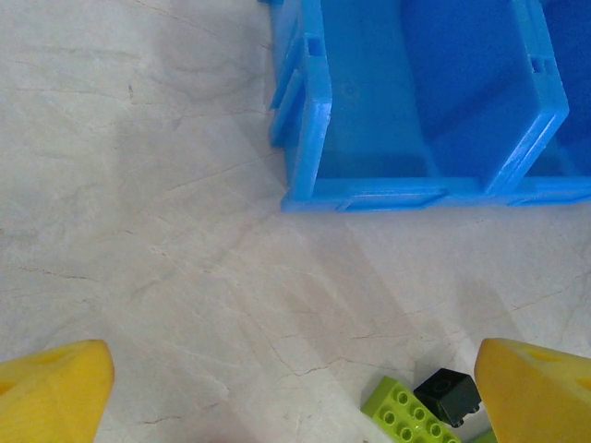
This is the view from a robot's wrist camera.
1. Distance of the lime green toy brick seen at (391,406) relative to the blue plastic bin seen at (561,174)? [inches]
11.0 in
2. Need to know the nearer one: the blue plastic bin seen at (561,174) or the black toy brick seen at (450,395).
the black toy brick
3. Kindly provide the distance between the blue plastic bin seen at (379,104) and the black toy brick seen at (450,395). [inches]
9.2 in
